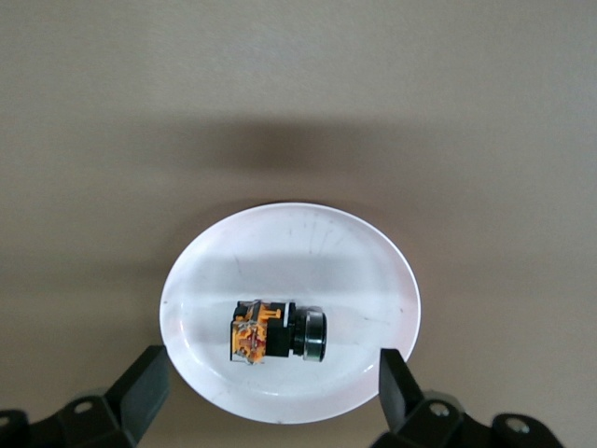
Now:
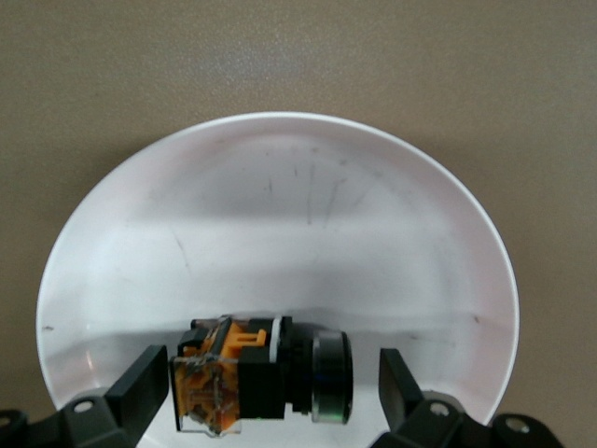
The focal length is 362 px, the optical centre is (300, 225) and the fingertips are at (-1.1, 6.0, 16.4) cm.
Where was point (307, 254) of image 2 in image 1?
[307, 268]
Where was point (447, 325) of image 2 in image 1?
[385, 313]
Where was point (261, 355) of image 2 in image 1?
[279, 323]
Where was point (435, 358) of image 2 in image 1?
[377, 331]
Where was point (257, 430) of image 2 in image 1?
[273, 362]
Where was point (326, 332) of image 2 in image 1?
[314, 312]
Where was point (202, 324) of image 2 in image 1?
[243, 304]
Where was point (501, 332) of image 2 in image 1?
[413, 318]
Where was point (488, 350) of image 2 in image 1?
[406, 327]
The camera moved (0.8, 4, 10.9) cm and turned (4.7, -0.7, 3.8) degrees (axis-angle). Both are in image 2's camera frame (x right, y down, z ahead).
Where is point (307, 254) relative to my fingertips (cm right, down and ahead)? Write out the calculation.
Match in image 1: (307, 268)
Lens distortion: small
With the camera's turn undone = (307, 268) rotated by (-4.7, 0.7, -3.8) degrees = (315, 298)
Parallax in y = 298 - 254 = 44 px
Pixels from centre = 298 - 225 = 73 px
Depth = (focal length * move down - pixels from centre * move ahead) / parallax = (362 * 4 - 73 * 10.9) / 44 = (1448 - 795.7) / 44 = 652.3 / 44 = 14.8 cm
Right of the camera = (x - centre x) * depth / focal length = (307 - 300) * 14.8 / 362 = 0.3 cm
Down from the camera = (y - centre y) * depth / focal length = (254 - 225) * 14.8 / 362 = 1.2 cm
From the fingertips = (right, down, depth) - fingertips = (0.3, 1.2, 14.8) - (-1.1, 6.0, 16.4) = (1.4, -4.8, -1.6) cm
If I closed now, would that point be between the fingertips? no
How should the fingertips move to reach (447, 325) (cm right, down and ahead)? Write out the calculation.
Match in image 1: (385, 313)
Lens distortion: small
With the camera's turn undone = (385, 313) rotated by (-4.7, 0.7, -3.8) degrees = (399, 339)
Parallax in x = 399 - 447 = -48 px
Pixels from centre = 399 - 300 = 99 px
Depth = (focal length * move right - pixels from centre * move ahead) / parallax = (362 * 0.8 - 99 * 10.9) / (-48) = (289.6 - 1079.1) / (-48) = -789.5 / (-48) = 16.4 cm
Right of the camera = (x - centre x) * depth / focal length = (447 - 300) * 16.4 / 362 = 6.7 cm
Down from the camera = (y - centre y) * depth / focal length = (325 - 225) * 16.4 / 362 = 4.5 cm
From the fingertips = (right, down, depth) - fingertips = (6.7, 4.5, 16.4) - (-1.1, 6.0, 16.4) = (7.8, -1.5, 0.0) cm
If I closed now, would that point be between the fingertips? no
